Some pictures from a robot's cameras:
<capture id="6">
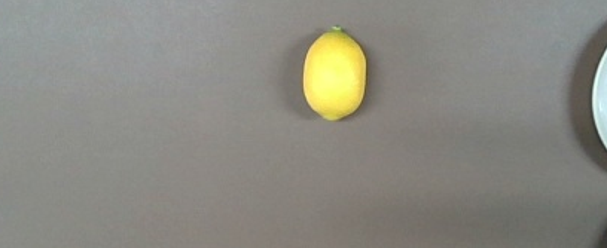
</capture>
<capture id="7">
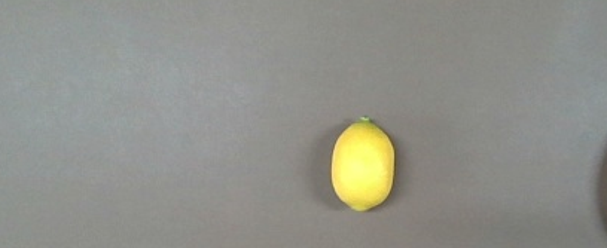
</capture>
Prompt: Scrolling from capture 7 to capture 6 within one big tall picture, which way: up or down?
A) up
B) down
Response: B

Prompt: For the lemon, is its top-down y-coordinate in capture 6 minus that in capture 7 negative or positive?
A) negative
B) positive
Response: A

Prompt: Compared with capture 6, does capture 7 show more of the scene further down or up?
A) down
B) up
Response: B

